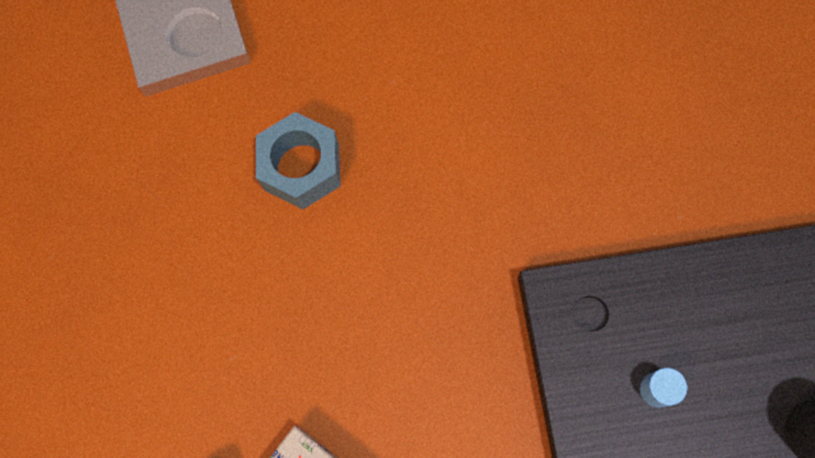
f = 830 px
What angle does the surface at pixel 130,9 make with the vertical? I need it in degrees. 90
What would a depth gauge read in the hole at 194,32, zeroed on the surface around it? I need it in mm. 6
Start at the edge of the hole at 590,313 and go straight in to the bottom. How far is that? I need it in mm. 5
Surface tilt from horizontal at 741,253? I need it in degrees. 0
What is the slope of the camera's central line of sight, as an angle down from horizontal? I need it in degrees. 74
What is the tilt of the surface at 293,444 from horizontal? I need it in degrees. 0
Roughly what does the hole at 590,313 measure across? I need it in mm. 17
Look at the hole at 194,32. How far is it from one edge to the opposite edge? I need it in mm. 29
